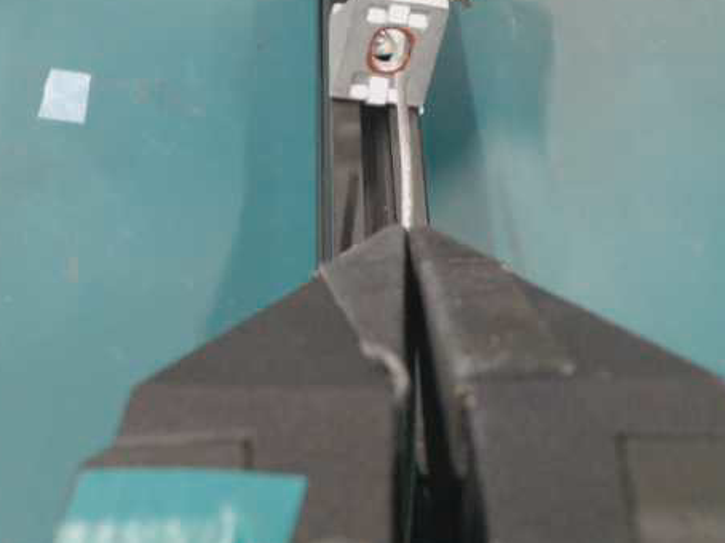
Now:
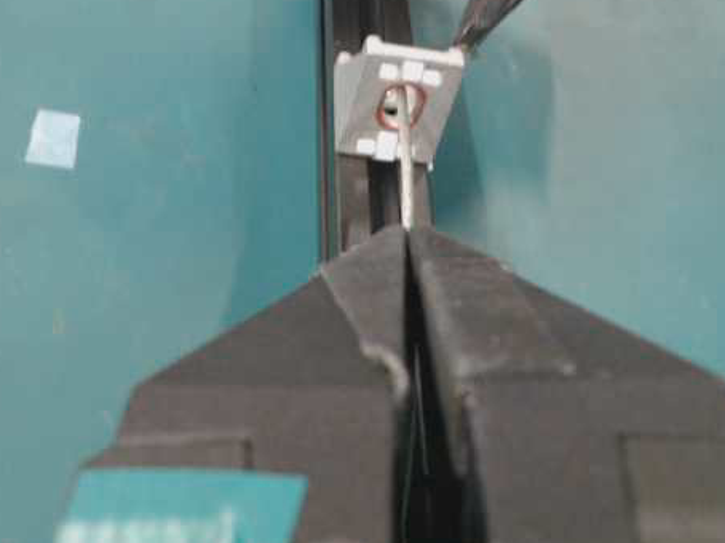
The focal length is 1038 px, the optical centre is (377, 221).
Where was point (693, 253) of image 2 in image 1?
[690, 198]
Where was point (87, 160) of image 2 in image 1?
[96, 115]
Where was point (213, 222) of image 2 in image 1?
[217, 173]
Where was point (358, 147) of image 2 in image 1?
[351, 92]
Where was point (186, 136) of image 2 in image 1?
[191, 92]
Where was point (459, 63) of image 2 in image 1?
[444, 5]
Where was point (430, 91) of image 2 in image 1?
[417, 34]
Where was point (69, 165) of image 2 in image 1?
[80, 120]
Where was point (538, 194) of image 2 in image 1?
[537, 143]
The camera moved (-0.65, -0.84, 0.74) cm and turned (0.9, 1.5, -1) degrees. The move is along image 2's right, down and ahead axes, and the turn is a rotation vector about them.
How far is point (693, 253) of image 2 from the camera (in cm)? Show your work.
Same point in image 1: (690, 198)
Lens distortion: small
With the camera's turn undone = (690, 198) rotated by (-0.9, -1.5, 1) degrees = (661, 220)
Disparity in y = 220 - 253 = -33 px
Pixels from centre = 220 - 221 = -1 px
Depth = (focal length * move down - pixels from centre * move ahead) / disparity = (1038 * (-0.84) - (-1) * 0.74) / (-33) = (-871.92 - (-0.74)) / (-33) = -871.18 / (-33) = 26.4 cm
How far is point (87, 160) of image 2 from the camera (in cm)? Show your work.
Same point in image 1: (96, 115)
Lens distortion: small
With the camera's turn undone = (96, 115) rotated by (-0.9, -1.5, 1) degrees = (69, 126)
Disparity in y = 126 - 160 = -34 px
Pixels from centre = 126 - 221 = -95 px
Depth = (focal length * move down - pixels from centre * move ahead) / disparity = (1038 * (-0.84) - (-95) * 0.74) / (-34) = (-871.92 - (-70.3)) / (-34) = -801.62 / (-34) = 23.6 cm
